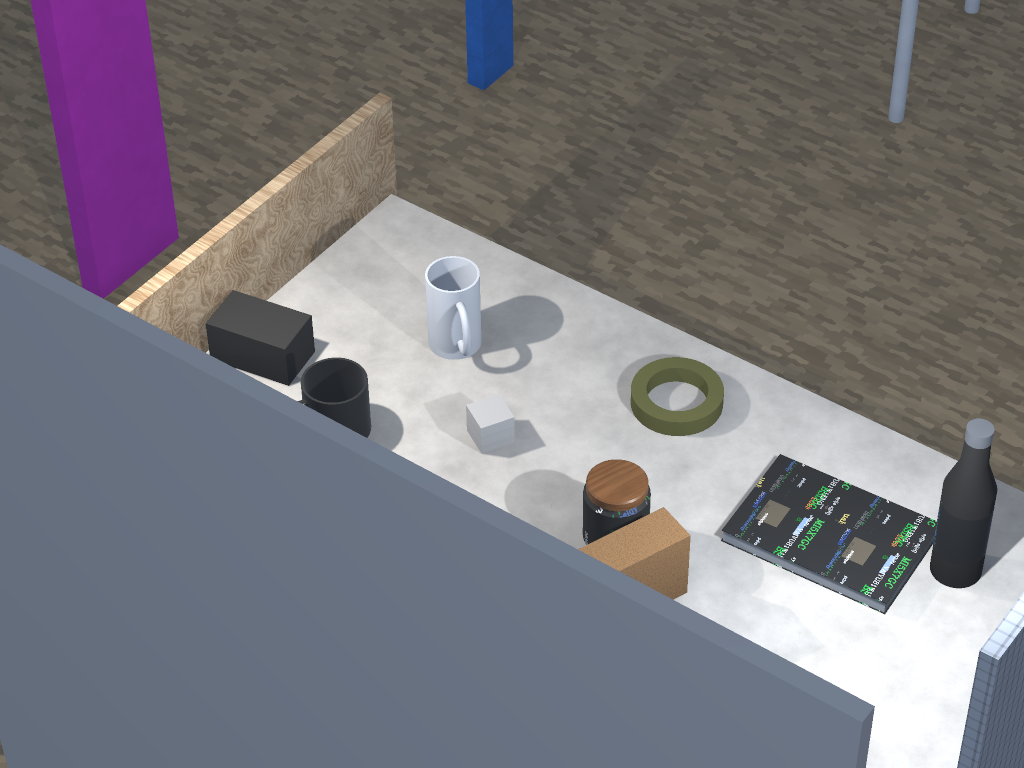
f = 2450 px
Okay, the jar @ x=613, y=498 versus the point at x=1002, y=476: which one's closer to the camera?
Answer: It's the jar @ x=613, y=498.
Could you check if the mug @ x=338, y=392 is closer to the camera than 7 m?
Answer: yes
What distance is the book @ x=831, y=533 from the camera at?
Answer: Roughly 2.84 m.
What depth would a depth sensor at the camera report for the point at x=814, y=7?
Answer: Maybe 4.72 m.
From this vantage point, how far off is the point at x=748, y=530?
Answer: Estimated at 2.85 m.
